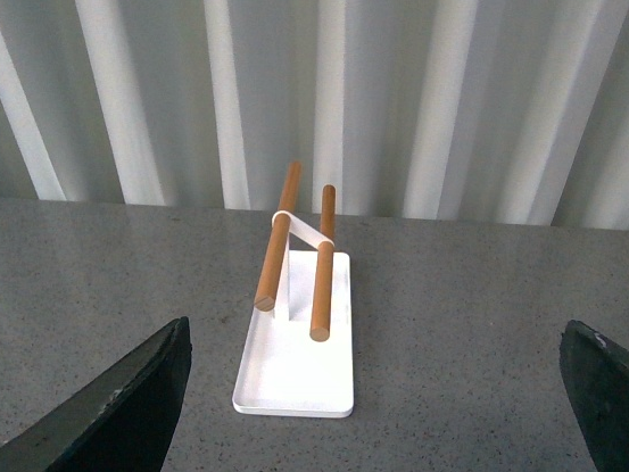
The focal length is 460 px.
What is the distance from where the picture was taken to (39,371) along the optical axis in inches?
17.32

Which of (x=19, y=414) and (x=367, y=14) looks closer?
(x=19, y=414)

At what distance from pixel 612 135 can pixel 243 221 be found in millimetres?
567

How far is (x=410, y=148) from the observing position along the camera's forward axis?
0.67 meters

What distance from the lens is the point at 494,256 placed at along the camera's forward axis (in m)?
0.63

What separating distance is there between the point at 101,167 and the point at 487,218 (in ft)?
2.06

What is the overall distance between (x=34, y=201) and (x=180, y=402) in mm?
779

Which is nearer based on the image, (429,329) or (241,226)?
(429,329)

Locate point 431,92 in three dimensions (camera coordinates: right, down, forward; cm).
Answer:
(15.9, -19.4, 61.0)

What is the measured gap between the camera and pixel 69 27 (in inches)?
24.17

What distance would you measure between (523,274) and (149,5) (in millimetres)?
597

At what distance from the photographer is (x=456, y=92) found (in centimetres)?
59.8

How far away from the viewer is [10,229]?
0.67 metres

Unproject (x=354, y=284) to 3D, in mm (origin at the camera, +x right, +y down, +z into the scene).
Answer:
(50, 61, 566)

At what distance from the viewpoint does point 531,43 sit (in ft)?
1.92

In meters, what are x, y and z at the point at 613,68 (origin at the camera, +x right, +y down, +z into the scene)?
(0.407, -0.228, 0.601)

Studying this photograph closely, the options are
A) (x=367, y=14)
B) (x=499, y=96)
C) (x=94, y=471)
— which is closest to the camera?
(x=94, y=471)

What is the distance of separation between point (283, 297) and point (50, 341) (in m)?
0.24

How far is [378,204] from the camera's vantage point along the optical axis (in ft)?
2.40

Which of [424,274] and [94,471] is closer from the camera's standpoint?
[94,471]

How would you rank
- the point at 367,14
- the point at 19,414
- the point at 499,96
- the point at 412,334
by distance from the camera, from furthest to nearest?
the point at 499,96
the point at 367,14
the point at 412,334
the point at 19,414

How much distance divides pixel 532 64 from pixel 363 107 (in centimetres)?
23.4

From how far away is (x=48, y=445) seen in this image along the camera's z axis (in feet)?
0.21
